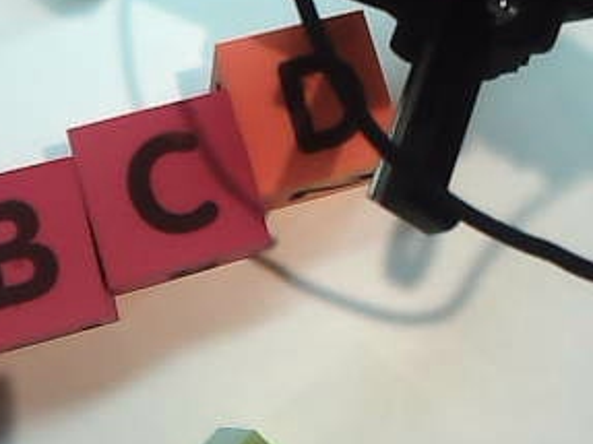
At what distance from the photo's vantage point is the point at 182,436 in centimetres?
32.8

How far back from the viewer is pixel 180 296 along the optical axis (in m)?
0.33

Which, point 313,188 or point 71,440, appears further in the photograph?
point 71,440

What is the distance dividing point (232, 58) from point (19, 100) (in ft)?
0.29

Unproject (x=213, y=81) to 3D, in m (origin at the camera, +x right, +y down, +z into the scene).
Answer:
(-0.029, -0.049, 0.325)

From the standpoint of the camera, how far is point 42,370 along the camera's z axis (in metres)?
0.33

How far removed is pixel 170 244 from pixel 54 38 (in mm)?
104

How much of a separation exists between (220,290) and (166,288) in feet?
0.06

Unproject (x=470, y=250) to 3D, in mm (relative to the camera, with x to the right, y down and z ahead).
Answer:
(65, 11, 349)

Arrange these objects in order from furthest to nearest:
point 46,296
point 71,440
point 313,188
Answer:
1. point 71,440
2. point 313,188
3. point 46,296

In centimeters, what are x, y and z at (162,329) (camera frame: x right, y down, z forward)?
(-4.7, 3.7, 33.1)

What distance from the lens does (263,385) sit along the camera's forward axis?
0.33 metres

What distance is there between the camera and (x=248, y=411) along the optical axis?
1.088 feet

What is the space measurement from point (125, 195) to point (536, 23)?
133mm

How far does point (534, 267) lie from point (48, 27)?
19.9 centimetres

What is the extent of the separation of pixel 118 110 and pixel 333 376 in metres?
0.12

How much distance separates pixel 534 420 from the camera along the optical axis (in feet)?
1.13

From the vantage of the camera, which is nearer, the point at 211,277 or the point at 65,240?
the point at 65,240

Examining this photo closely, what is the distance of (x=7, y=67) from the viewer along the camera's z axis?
0.34 metres

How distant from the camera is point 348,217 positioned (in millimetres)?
344

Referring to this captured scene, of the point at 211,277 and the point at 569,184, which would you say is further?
the point at 569,184

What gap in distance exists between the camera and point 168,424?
0.33 m

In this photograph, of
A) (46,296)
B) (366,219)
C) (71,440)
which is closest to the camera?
(46,296)
